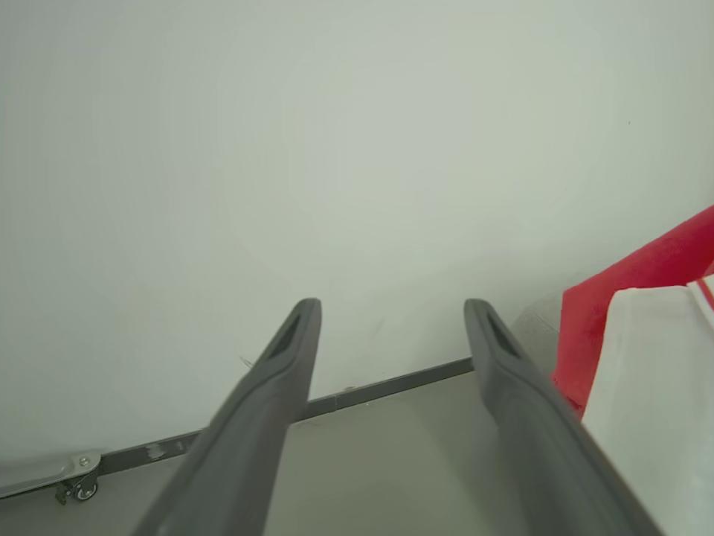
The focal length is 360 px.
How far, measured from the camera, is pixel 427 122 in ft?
2.15

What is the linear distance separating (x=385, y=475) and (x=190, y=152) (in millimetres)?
669

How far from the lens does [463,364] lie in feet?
3.02

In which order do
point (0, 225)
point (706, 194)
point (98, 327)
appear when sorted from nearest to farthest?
point (0, 225) → point (98, 327) → point (706, 194)

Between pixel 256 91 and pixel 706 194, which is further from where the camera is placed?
pixel 706 194

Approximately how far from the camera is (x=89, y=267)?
1.973ft

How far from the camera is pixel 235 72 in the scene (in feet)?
1.83

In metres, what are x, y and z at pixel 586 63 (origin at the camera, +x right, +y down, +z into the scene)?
(0.462, -0.416, 0.684)

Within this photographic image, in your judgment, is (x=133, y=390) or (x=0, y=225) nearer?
(x=0, y=225)

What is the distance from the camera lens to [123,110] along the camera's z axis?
53.9cm

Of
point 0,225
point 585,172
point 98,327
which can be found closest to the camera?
point 0,225

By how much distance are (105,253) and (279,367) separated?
25.24 inches

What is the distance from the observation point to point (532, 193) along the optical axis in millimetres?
773

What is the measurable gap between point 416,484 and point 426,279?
0.41m

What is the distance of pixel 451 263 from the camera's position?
78.9 cm

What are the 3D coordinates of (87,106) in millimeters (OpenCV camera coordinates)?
(-365, -219, 527)

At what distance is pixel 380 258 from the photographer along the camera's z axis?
0.73 metres

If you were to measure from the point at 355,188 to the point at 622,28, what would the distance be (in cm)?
63.8

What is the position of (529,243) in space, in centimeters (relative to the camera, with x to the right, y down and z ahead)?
(41.4, -5.9, 83.0)

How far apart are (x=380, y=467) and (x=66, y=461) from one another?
0.57 metres

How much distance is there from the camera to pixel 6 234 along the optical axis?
55.5cm

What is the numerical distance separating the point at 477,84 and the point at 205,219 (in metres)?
0.53

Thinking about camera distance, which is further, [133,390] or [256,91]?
[133,390]
